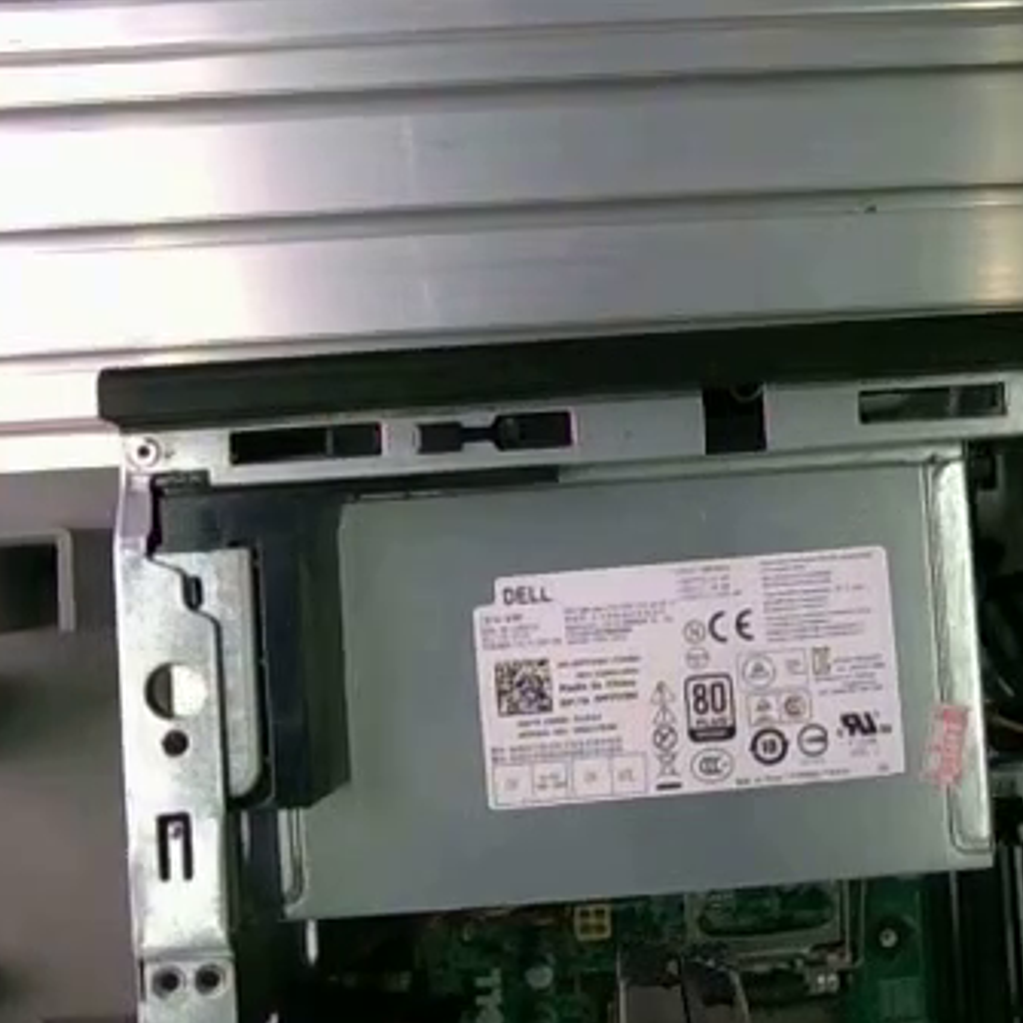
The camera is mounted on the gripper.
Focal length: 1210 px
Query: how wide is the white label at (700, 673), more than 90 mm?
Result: No
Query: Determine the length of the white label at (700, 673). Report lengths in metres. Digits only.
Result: 0.077
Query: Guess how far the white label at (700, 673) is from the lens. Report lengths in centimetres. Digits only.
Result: 22.2
